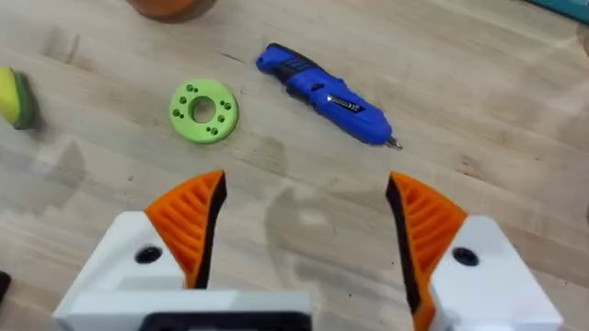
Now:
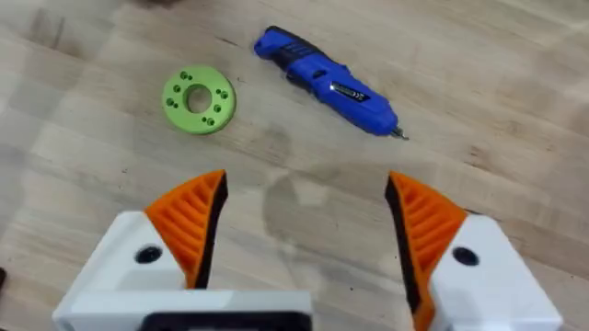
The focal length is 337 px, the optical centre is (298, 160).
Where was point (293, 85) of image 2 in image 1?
[292, 98]
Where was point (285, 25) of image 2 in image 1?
[285, 42]
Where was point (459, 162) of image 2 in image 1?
[452, 170]
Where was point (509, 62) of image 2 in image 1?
[496, 77]
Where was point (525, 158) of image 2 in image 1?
[514, 167]
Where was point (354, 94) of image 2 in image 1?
[350, 105]
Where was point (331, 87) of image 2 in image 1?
[328, 99]
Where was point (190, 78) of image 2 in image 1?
[196, 90]
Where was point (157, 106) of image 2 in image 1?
[164, 116]
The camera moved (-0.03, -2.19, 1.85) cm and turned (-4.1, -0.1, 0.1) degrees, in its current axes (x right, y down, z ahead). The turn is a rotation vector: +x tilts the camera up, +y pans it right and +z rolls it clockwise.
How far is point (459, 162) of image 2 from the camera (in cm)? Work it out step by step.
Match in image 1: (452, 170)
Lens distortion: small
Without the rotation = (452, 170) rotated by (4.1, 0.1, -0.1) degrees = (453, 146)
Disparity in y = 146 - 162 = -16 px
Pixels from centre = 146 - 160 = -14 px
Depth = (focal length * move down - pixels from centre * move ahead) / disparity = (337 * (-2.19) - (-14) * 1.85) / (-16) = (-738.03 - (-25.9)) / (-16) = -712.13 / (-16) = 44.5 cm
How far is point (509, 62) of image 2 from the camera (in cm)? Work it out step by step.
Match in image 1: (496, 77)
Lens distortion: small
Without the rotation = (496, 77) rotated by (4.1, 0.1, -0.1) degrees = (501, 50)
Disparity in y = 50 - 62 = -12 px
Pixels from centre = 50 - 160 = -110 px
Depth = (focal length * move down - pixels from centre * move ahead) / disparity = (337 * (-2.19) - (-110) * 1.85) / (-12) = (-738.03 - (-203.5)) / (-12) = -534.53 / (-12) = 44.5 cm
